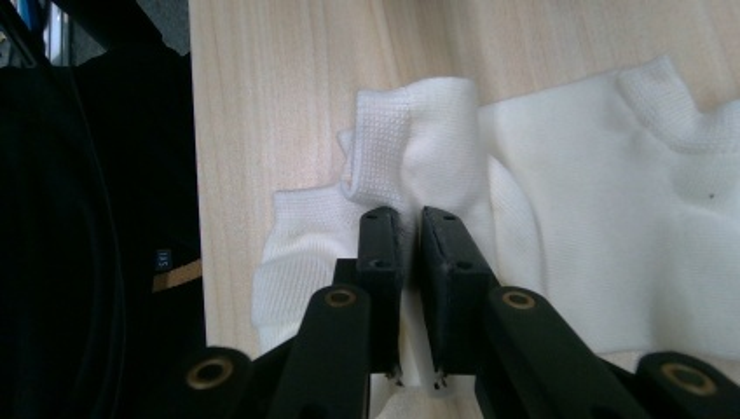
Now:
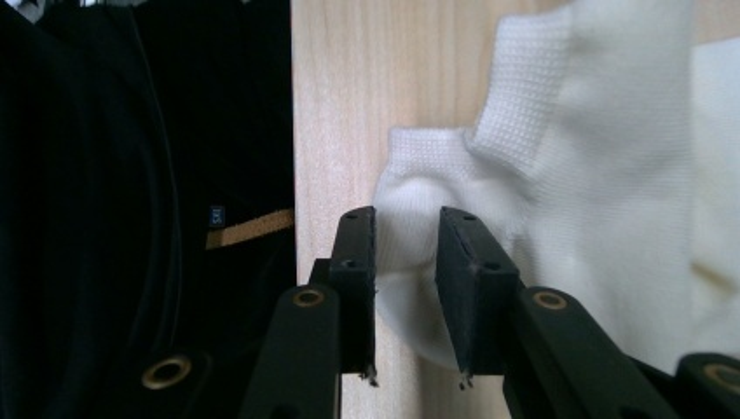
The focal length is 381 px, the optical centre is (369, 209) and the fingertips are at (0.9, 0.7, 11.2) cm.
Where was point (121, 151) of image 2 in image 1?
[61, 208]
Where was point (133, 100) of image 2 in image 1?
[73, 157]
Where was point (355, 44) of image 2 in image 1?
[247, 117]
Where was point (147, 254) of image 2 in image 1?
[92, 302]
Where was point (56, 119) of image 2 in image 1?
out of view
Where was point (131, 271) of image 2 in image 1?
[76, 321]
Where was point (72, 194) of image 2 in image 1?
[12, 254]
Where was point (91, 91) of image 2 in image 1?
[30, 153]
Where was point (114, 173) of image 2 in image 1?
[55, 230]
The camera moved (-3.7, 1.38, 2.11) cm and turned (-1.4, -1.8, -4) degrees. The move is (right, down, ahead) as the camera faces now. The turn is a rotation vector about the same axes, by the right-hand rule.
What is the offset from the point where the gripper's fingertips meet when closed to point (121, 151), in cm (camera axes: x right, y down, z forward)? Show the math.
Match in image 1: (61, 208)
Lens distortion: small
Without the rotation = (61, 208) rotated by (1.4, 1.8, 4) degrees = (81, 178)
Parallax in x = 81 - 121 = -40 px
Pixels from centre = 81 - 369 = -288 px
Depth = (focal length · move right - pixels from centre · move ahead) / parallax = (381 · (-3.7) - (-288) · 2.11) / (-40) = (-1409.7 - (-607.68)) / (-40) = -802.02 / (-40) = 20.1 cm
Right of the camera = (x - centre x) · depth / focal length = (121 - 369) · 20.1 / 381 = -13.1 cm
Down from the camera = (y - centre y) · depth / focal length = (151 - 209) · 20.1 / 381 = -3.1 cm
Offset = (right, down, depth) - fingertips = (-13.1, -3.1, 20.1) - (0.9, 0.7, 11.2) = (-14.0, -3.8, 8.9) cm
Between the fingers? no
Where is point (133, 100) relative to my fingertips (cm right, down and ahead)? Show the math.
Match in image 1: (73, 157)
Lens distortion: small
Without the rotation = (73, 157) rotated by (1.4, 1.8, 4) degrees = (95, 129)
Parallax in x = 95 - 133 = -38 px
Pixels from centre = 95 - 369 = -274 px
Depth = (focal length · move right - pixels from centre · move ahead) / parallax = (381 · (-3.7) - (-274) · 2.11) / (-38) = (-1409.7 - (-578.14)) / (-38) = -831.56 / (-38) = 21.9 cm
Right of the camera = (x - centre x) · depth / focal length = (133 - 369) · 21.9 / 381 = -13.6 cm
Down from the camera = (y - centre y) · depth / focal length = (100 - 209) · 21.9 / 381 = -6.3 cm
Offset = (right, down, depth) - fingertips = (-13.6, -6.3, 21.9) - (0.9, 0.7, 11.2) = (-14.5, -7.0, 10.7) cm
Between the fingers? no
